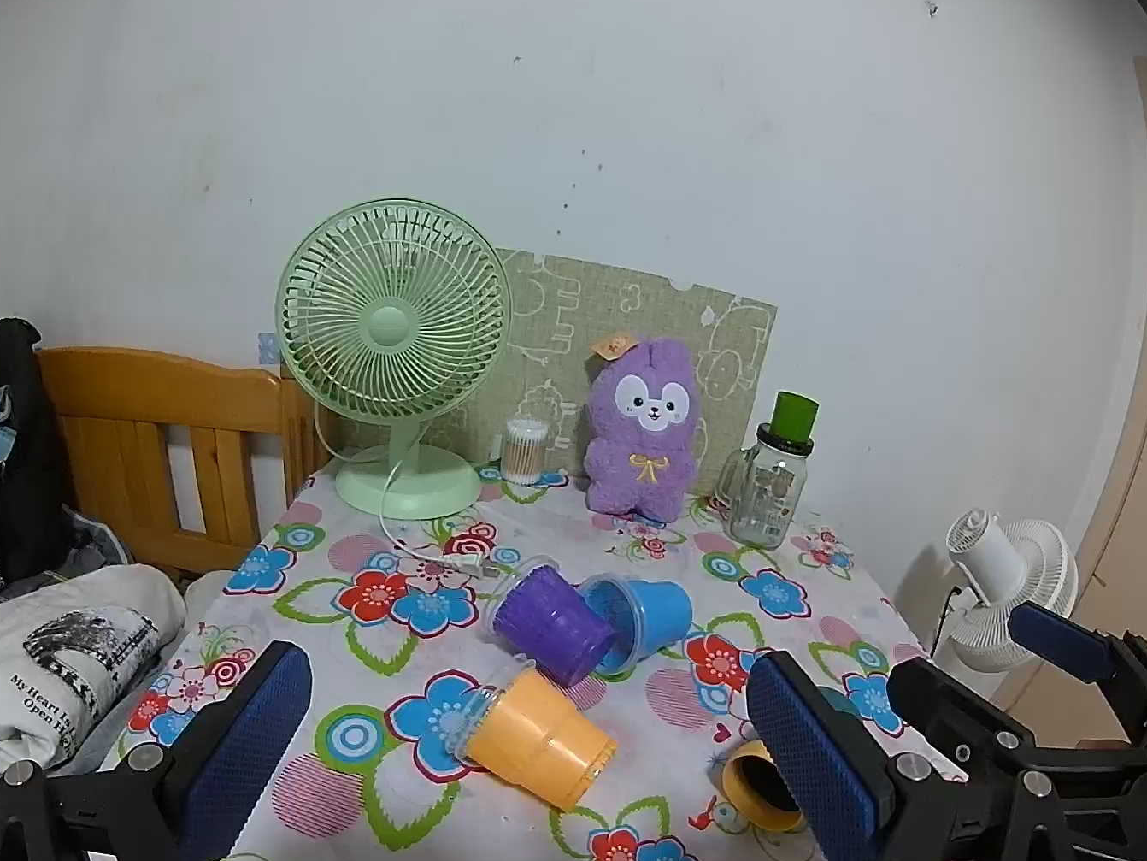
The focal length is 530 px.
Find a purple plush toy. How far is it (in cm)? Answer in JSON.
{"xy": [644, 430], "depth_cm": 59.4}
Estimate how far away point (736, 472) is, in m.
0.639
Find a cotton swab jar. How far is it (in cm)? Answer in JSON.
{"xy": [523, 450], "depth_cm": 66.1}
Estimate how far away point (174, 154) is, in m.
0.505
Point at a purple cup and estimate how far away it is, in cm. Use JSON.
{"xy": [554, 622], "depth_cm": 35.9}
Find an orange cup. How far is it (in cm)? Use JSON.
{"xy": [537, 746], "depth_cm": 26.2}
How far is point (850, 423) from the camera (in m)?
0.682
